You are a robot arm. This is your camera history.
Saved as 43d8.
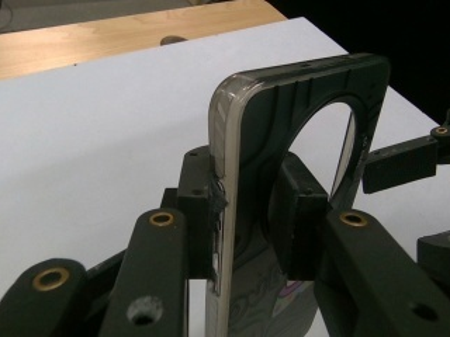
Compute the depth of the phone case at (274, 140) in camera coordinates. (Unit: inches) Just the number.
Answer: 3.2
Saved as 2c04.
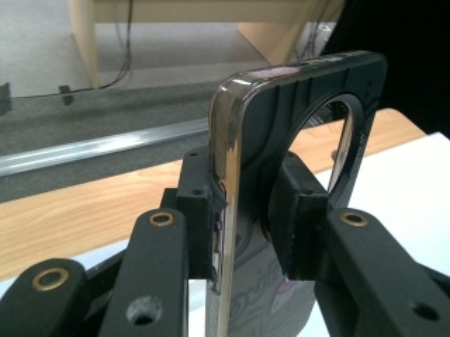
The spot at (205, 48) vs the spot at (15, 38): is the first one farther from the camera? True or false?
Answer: true
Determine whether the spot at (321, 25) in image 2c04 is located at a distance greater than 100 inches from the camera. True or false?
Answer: false
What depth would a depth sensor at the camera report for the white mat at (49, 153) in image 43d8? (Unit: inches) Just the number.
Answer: 9.9
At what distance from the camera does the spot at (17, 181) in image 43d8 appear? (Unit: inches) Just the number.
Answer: 9.0
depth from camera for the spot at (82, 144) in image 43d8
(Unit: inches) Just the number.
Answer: 10.5
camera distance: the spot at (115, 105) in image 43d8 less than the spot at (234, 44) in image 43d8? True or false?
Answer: true
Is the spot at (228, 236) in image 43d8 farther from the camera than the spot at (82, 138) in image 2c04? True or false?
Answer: false
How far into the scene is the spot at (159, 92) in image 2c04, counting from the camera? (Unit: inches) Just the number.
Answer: 63.1
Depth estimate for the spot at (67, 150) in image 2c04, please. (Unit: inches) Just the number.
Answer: 47.1
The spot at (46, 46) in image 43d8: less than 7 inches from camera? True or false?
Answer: false
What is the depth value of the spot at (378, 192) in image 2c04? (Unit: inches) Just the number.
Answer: 18.7
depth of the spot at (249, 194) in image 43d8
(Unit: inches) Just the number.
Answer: 3.3
